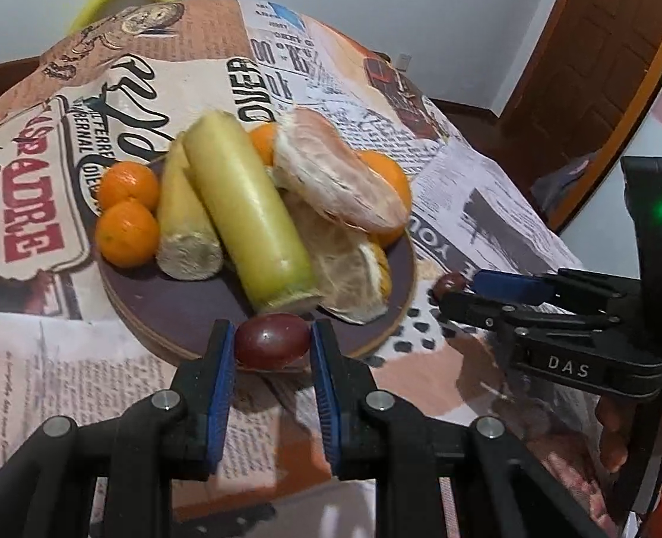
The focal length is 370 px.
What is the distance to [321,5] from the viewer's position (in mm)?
1216

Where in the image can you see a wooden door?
(625, 5)

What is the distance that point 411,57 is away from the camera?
1607mm

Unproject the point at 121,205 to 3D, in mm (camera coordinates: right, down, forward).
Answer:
(-105, -31, 160)

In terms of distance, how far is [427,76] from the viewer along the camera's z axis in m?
1.746

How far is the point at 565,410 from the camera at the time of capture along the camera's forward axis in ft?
0.669

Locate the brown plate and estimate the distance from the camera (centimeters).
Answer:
[180,313], 17.1 centimeters

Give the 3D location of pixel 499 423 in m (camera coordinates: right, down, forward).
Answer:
(0.041, 0.037, 0.075)

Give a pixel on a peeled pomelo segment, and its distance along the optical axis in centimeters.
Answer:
(337, 189), 16.3 centimeters

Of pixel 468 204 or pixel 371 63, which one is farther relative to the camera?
pixel 371 63

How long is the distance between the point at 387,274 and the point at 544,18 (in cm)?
232.9

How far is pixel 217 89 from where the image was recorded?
340mm

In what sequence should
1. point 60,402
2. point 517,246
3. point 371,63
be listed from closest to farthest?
point 60,402 < point 517,246 < point 371,63

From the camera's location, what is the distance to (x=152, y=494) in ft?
0.163

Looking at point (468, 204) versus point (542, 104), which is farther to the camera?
point (542, 104)

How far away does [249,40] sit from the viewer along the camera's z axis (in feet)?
1.372

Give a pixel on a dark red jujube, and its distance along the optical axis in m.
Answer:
(273, 340), 0.117 m

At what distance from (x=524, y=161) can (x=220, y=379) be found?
2.351 metres

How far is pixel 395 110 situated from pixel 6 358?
464 mm

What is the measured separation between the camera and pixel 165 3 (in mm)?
413

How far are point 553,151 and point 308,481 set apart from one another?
223.0 centimetres
